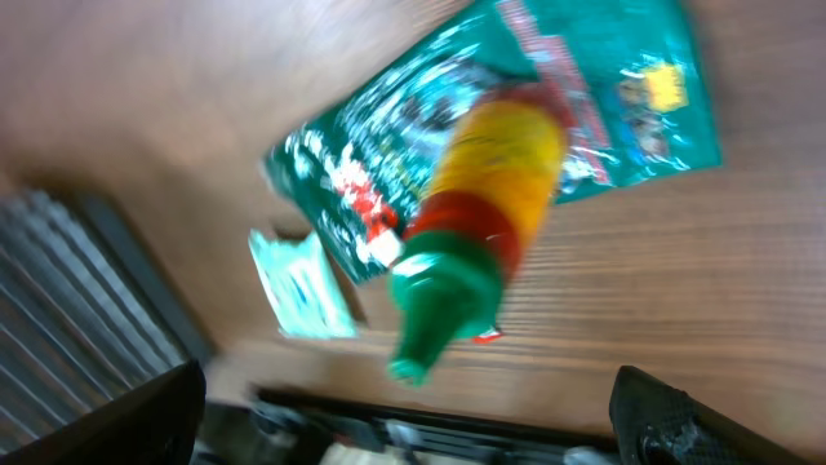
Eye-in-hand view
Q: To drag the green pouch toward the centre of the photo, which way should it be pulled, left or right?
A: left
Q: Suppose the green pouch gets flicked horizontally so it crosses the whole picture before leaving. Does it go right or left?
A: left
